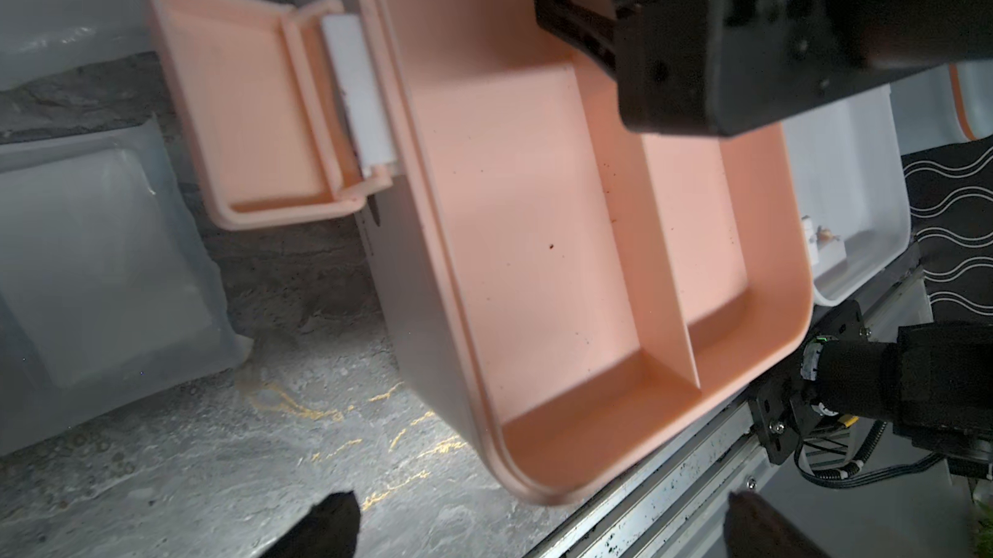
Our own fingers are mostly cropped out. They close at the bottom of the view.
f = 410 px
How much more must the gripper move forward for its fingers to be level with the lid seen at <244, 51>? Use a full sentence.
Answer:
The axial distance from the jaws to the lid seen at <244, 51> is 4.5 centimetres.
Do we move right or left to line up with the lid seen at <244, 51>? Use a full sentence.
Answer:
To grasp the lid seen at <244, 51>, the jaws have to slide left.
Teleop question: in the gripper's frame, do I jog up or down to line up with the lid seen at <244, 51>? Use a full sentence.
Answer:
To aim directly at the lid seen at <244, 51>, the end effector must shift, in its own frame, up.
